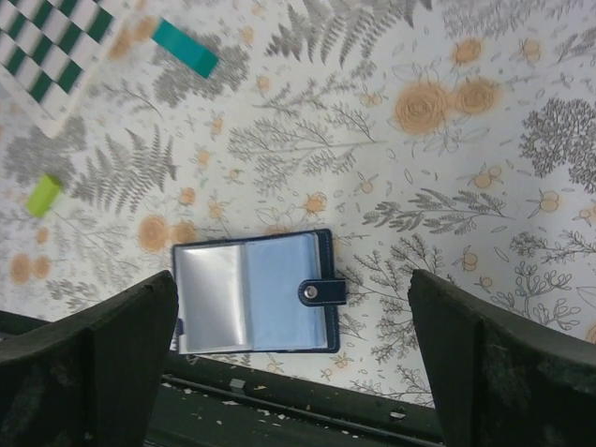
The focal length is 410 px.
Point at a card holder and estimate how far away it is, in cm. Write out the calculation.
Position in the image: (255, 291)
Edges: (257, 237), (261, 352)
Size in pixels = √((261 - 257)² + (352 - 237)²) = 115 px
Physical size ≈ 10.0 cm
Depth = focal length × physical size / size in pixels = 410 × 10.0 / 115 = 35.7 cm
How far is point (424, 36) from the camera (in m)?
0.336
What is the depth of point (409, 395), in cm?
31.3
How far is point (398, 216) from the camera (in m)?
0.329
